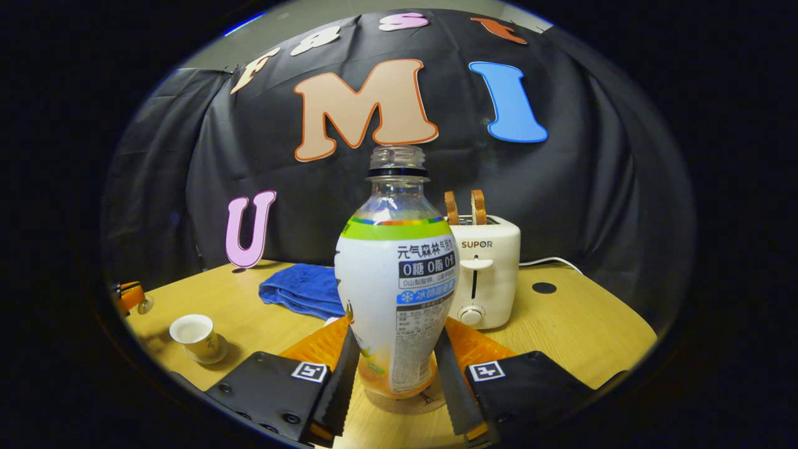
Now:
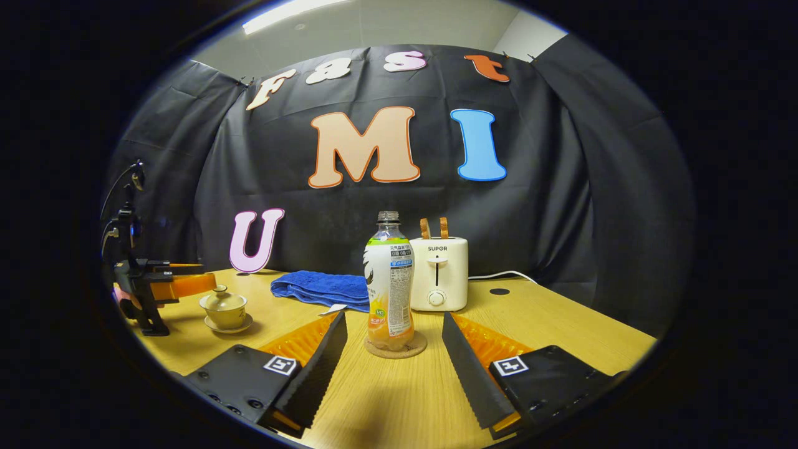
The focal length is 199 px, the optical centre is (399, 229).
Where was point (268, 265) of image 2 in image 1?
[265, 257]
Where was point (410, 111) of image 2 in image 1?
[417, 63]
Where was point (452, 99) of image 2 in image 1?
[468, 53]
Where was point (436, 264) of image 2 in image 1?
[475, 271]
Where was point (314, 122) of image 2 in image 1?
[298, 87]
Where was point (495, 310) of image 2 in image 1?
[544, 322]
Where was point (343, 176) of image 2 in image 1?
[337, 142]
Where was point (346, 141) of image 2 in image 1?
[338, 101]
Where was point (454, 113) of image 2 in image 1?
[473, 66]
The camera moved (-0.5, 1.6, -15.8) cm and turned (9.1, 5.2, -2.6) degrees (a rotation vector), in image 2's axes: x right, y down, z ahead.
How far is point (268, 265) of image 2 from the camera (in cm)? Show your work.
Match in image 1: (265, 257)
Lens distortion: too large to triangulate
Depth by eye ≈ 76.4 cm
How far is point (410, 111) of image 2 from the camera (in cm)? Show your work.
Match in image 1: (417, 63)
Lens distortion: too large to triangulate
Depth by eye ≈ 59.9 cm
